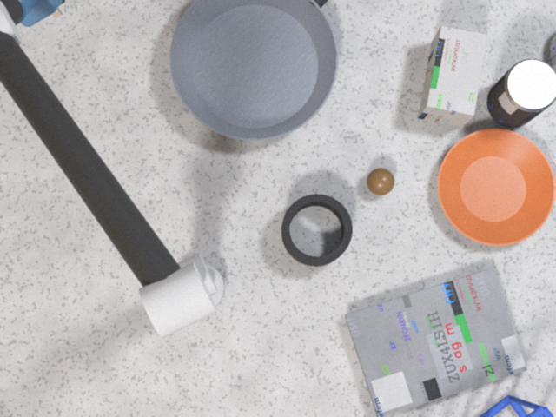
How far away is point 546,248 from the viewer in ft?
4.212

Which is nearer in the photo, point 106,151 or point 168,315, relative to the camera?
point 168,315

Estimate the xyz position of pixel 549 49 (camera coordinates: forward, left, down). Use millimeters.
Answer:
(1319, -400, -234)

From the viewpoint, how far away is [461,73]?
1.234 metres

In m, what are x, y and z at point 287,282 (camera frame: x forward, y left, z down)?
(1.276, -0.014, 0.106)

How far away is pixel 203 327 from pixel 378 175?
0.327m

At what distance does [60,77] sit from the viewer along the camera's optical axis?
1.309 m

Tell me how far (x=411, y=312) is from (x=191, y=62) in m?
0.480

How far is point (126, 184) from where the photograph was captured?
50.83 inches

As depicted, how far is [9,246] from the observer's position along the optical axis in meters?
1.279

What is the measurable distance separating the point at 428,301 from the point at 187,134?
42.0 centimetres

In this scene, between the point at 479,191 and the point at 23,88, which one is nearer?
the point at 23,88

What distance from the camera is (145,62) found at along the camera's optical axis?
1313 millimetres

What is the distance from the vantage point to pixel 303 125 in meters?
1.303

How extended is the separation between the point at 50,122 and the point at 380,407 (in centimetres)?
60.2

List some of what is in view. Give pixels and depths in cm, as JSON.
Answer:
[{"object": "box", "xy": [453, 76], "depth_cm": 123.4}, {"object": "ball", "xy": [380, 182], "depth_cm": 125.4}]

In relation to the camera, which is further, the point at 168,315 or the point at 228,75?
the point at 228,75

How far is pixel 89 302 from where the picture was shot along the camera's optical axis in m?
1.271
